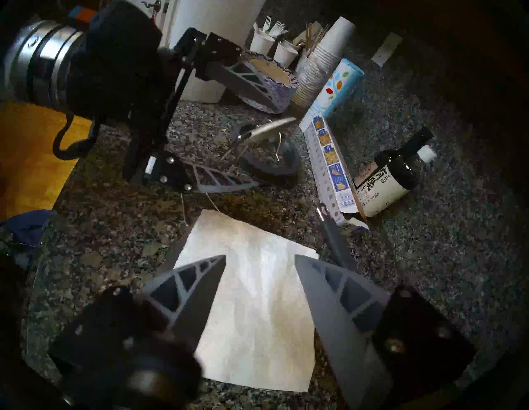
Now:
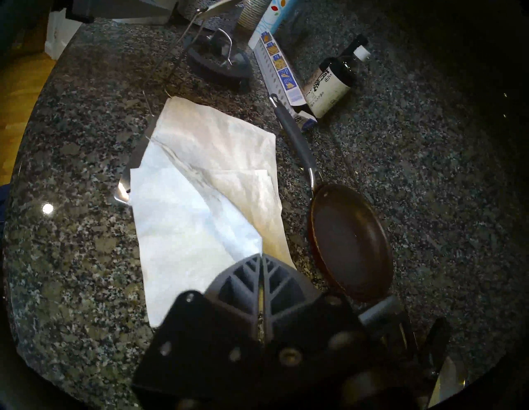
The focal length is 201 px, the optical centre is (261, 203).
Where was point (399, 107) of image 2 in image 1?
[464, 217]
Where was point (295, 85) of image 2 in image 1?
[347, 186]
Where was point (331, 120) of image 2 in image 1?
[384, 215]
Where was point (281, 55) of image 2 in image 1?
[333, 146]
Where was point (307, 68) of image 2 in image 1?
[359, 152]
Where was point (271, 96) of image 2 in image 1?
[319, 205]
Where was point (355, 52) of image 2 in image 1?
[418, 152]
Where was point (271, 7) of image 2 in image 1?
[326, 90]
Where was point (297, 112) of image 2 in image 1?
[346, 219]
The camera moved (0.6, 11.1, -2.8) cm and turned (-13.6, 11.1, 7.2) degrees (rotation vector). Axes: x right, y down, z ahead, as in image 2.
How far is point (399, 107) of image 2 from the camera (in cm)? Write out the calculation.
Match in image 1: (464, 217)
Lens distortion: too large to triangulate
Depth by eye ≈ 38.6 cm
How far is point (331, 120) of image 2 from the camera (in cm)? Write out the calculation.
Match in image 1: (384, 215)
Lens distortion: too large to triangulate
Depth by eye ≈ 53.5 cm
